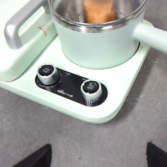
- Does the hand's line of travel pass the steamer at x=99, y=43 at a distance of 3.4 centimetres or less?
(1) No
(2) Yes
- 1
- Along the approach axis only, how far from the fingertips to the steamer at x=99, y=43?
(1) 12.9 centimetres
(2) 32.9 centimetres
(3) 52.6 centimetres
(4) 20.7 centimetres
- 4
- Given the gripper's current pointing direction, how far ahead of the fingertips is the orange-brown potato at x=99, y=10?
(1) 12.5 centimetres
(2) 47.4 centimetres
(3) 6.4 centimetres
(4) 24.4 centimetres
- 4
